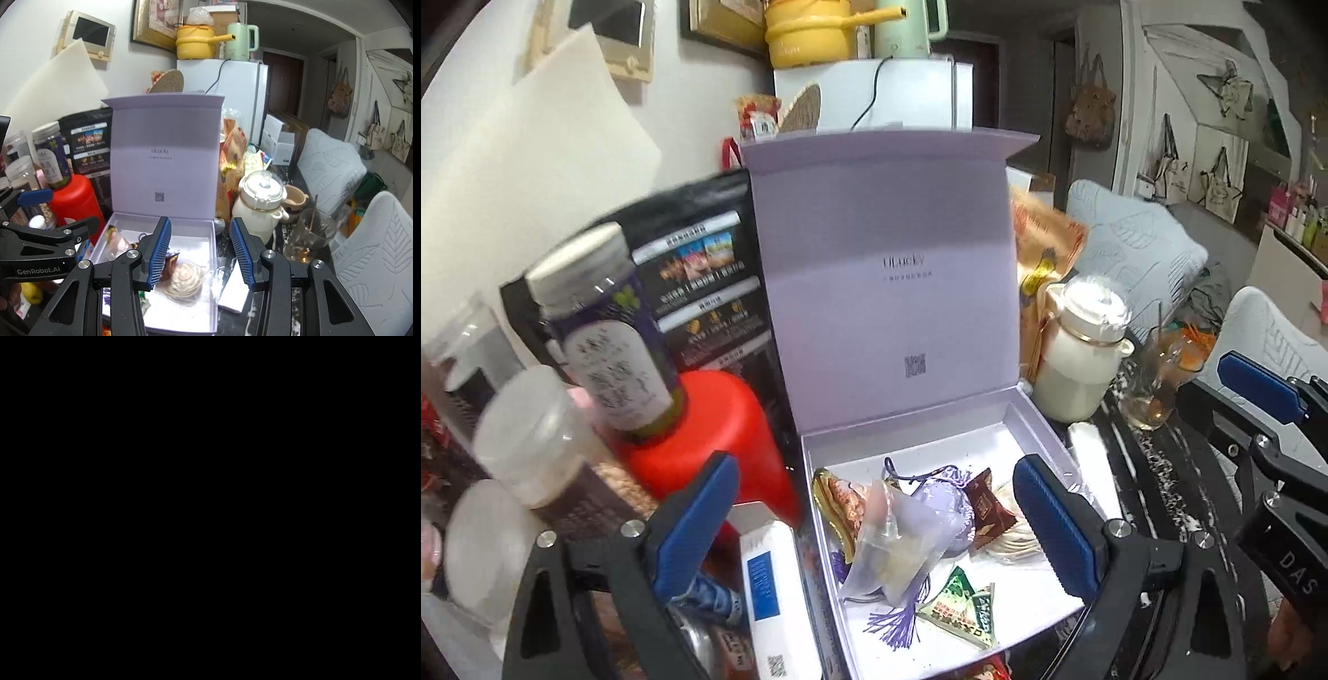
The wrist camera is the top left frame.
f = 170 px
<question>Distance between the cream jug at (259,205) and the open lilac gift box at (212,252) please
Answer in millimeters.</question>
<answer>121</answer>
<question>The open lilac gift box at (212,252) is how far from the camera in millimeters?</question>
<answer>284</answer>
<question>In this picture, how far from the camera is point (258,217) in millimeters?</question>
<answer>280</answer>
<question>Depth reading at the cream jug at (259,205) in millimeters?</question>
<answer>275</answer>
